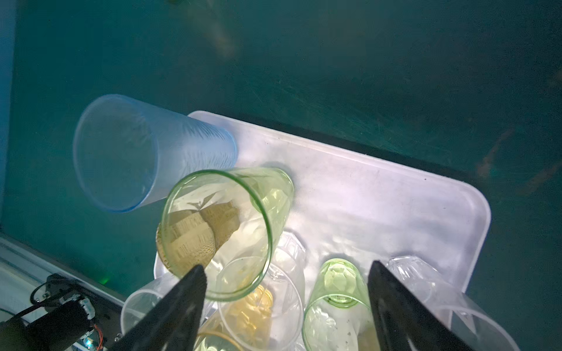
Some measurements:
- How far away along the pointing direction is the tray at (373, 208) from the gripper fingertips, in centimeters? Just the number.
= 12.4
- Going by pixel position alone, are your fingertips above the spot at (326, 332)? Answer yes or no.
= Yes.
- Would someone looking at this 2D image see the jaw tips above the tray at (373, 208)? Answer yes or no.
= No.
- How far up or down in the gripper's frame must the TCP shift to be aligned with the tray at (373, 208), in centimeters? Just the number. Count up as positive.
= -6.7
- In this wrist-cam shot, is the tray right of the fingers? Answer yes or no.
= Yes.
